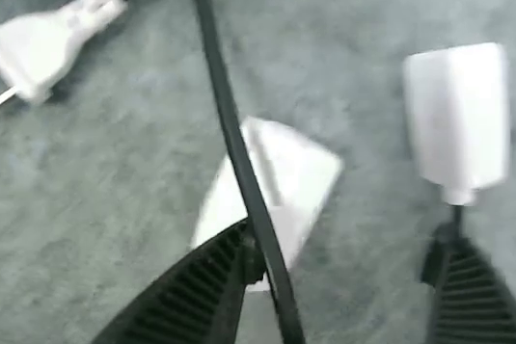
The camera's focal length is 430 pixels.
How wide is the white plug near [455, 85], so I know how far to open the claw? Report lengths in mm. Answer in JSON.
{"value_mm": 34}
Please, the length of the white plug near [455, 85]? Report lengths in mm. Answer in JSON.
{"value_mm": 56}
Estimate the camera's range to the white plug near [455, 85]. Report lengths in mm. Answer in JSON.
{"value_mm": 141}
